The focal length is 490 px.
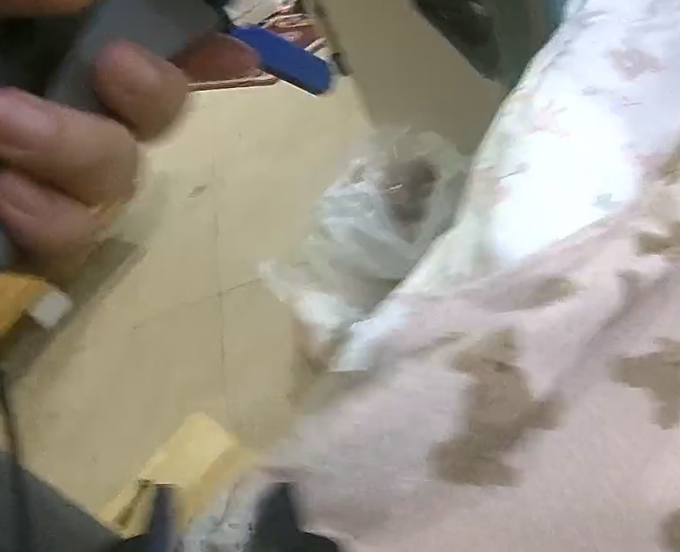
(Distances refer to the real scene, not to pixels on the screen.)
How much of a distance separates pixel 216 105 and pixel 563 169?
1.824m

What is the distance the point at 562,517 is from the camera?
5.04 inches

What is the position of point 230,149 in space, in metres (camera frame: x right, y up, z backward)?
(-0.328, 0.409, -1.519)

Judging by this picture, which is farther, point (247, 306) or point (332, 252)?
point (247, 306)

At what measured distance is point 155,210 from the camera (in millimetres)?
1396

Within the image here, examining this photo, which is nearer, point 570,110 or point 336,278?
point 570,110

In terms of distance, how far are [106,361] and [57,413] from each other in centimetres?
16.7

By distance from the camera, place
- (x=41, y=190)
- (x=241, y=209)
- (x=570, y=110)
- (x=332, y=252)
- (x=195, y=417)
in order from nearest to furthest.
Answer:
(x=41, y=190)
(x=570, y=110)
(x=195, y=417)
(x=332, y=252)
(x=241, y=209)

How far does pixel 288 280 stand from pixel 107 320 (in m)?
0.573

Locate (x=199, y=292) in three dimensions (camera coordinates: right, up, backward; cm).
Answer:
(-30.7, -3.4, -105.6)

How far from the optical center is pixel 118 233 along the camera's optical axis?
1381 millimetres

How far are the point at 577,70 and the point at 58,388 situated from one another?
3.758ft

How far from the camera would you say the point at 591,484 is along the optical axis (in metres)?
0.132

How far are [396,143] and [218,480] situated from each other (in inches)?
24.52

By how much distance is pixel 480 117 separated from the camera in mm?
745

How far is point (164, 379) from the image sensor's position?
0.899m

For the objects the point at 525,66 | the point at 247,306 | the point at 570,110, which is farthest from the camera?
the point at 247,306

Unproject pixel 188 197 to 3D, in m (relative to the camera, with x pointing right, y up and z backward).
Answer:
(-0.429, 0.238, -1.386)

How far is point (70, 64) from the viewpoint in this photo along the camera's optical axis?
0.088 m

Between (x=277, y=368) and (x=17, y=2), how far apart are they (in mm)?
805

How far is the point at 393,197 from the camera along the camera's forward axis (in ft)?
2.513

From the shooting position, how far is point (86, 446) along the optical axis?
840mm

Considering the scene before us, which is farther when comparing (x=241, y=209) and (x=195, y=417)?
(x=241, y=209)
